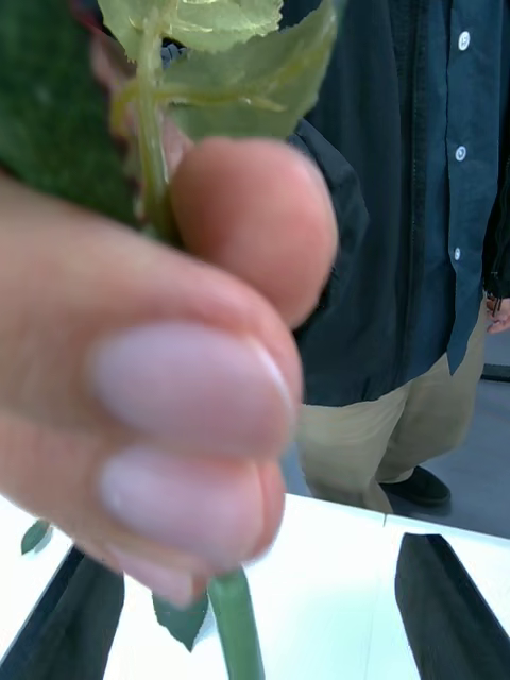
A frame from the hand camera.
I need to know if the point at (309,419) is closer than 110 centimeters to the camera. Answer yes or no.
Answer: Yes.
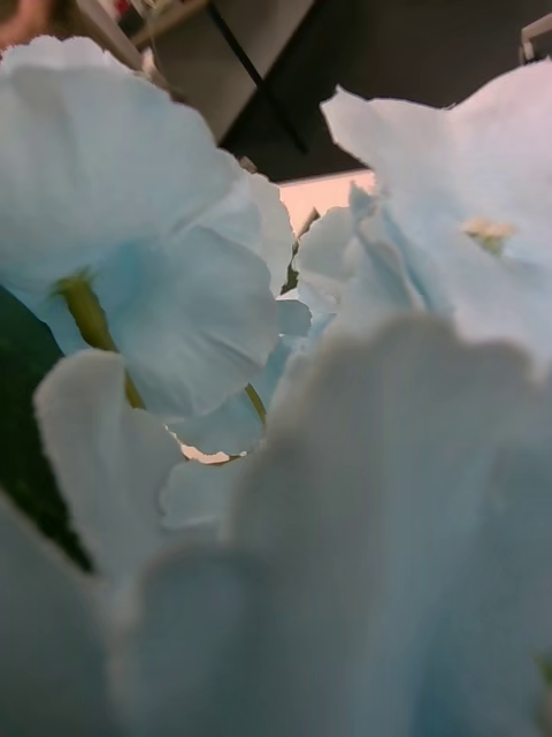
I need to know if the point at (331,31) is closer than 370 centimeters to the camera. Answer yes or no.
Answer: Yes.
